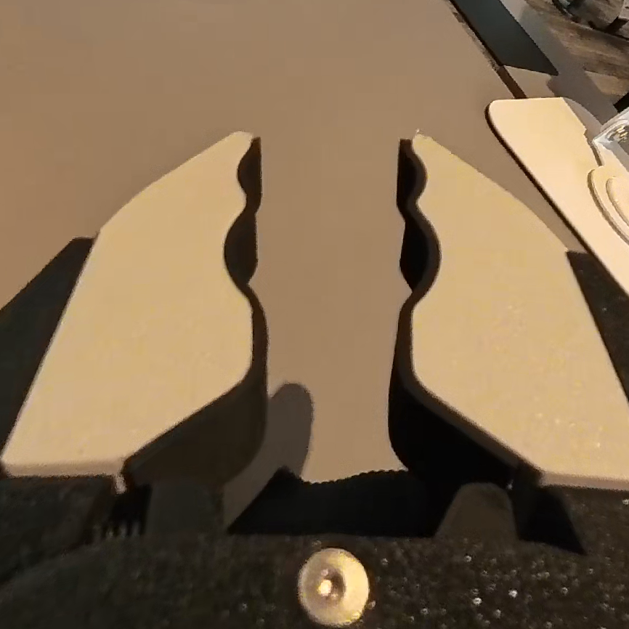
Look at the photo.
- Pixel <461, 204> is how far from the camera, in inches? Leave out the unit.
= 4.0
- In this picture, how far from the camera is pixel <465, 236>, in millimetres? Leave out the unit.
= 96
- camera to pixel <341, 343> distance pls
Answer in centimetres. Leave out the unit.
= 21.8
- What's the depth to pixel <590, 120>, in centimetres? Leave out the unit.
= 45.3
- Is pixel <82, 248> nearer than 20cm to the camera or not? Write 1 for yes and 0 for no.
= 1
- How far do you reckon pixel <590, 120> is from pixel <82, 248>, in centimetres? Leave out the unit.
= 47.4
